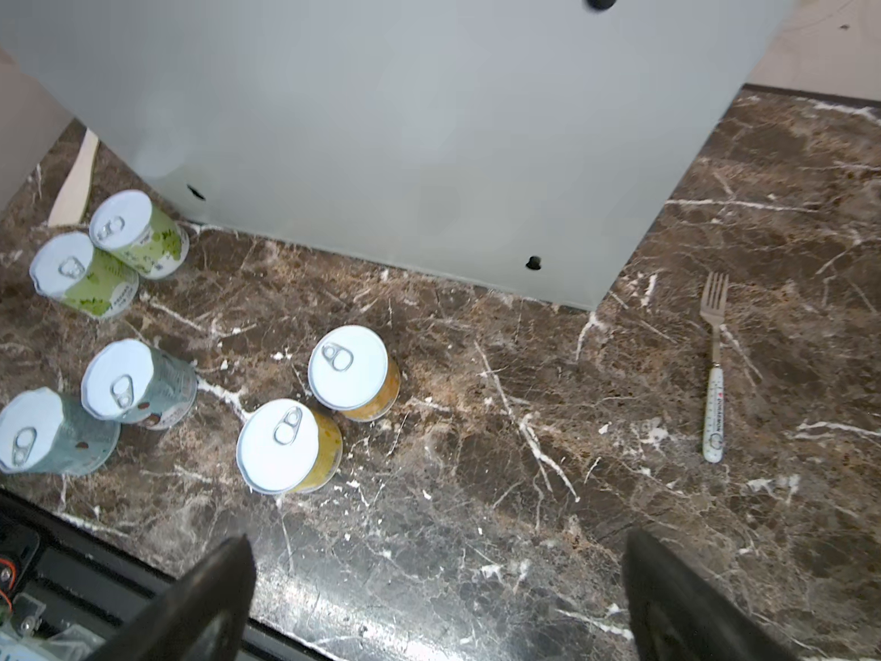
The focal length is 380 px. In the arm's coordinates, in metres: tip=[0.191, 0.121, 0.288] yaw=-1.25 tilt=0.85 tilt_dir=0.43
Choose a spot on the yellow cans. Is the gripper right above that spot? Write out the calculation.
Yellow cans: at (290, 449)
Where the gripper would land: (469, 511)
Offset right in the image ≈ -0.151 m
Offset up in the image ≈ 0.049 m
Image right, in the arm's axes = (cos(yaw), sin(yaw)) = (cos(-1.25), sin(-1.25)) = (0.315, -0.949)
Image up, in the arm's axes = (-sin(yaw), cos(yaw)) = (0.949, 0.315)
Move = offset right × image right + offset up × image up = -0.151 × (0.315, -0.949) + 0.049 × (0.949, 0.315) = (-0.001, 0.159) m
New position = tip + move = (0.191, 0.121) + (-0.001, 0.159) = (0.190, 0.280) m
Distance to move = √((-0.001)² + 0.159²) = 0.159 m
Lined up (within 0.02 m)? 0.159 ≥ 0.02, so no
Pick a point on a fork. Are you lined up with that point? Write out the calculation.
Fork: at (713, 365)
Where the gripper would land: (469, 511)
Offset right in the image ≈ 0.238 m
Offset up in the image ≈ 0.120 m
Image right, in the arm's axes = (cos(yaw), sin(yaw)) = (cos(-1.25), sin(-1.25)) = (0.315, -0.949)
Image up, in the arm's axes = (-sin(yaw), cos(yaw)) = (0.949, 0.315)
Move = offset right × image right + offset up × image up = 0.238 × (0.315, -0.949) + 0.120 × (0.949, 0.315) = (0.189, -0.188) m
New position = tip + move = (0.191, 0.121) + (0.189, -0.188) = (0.380, -0.067) m
Distance to move = √(0.189² + (-0.188)²) = 0.267 m
Lined up (within 0.02 m)? 0.267 ≥ 0.02, so no
